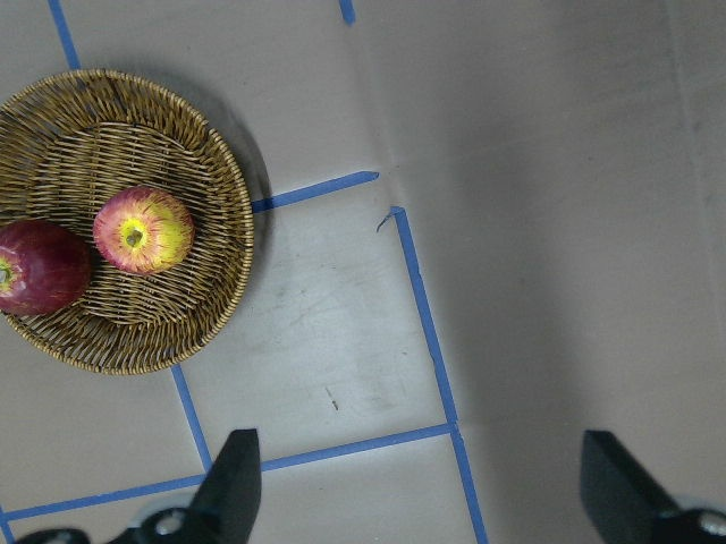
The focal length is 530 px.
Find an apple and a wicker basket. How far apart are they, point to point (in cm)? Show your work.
Apple: pixel (142, 227), depth ≈ 38.5 cm
Wicker basket: pixel (86, 135), depth ≈ 42.1 cm
Difference across the image ≈ 9.7 cm
Depth difference = 42.1 - 38.5 = 3.6 cm
Total distance = √(difference across the image² + depth difference²) = √(9.7² + 3.6²) = 10.3 cm
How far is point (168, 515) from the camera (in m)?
0.103
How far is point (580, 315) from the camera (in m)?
0.422
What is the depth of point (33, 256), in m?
0.380
